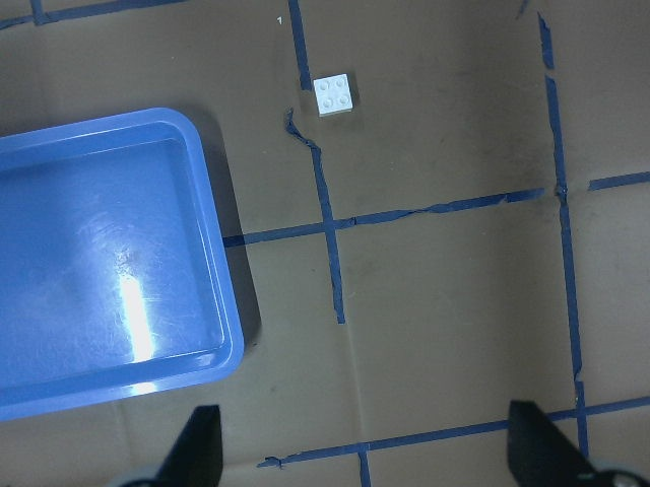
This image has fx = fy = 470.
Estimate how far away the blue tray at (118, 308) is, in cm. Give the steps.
Actual span: about 26.1 cm
Edge pixels: (73, 123), (124, 397)
Span in the image = sqrt((124 - 73)^2 + (397 - 123)^2) = 279 px
Distance = focal length * actual span / span in the image = 470 * 26.1 / 279 = 44.0 cm
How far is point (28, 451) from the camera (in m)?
0.49
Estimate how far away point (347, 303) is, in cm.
48.1
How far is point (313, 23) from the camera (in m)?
0.45
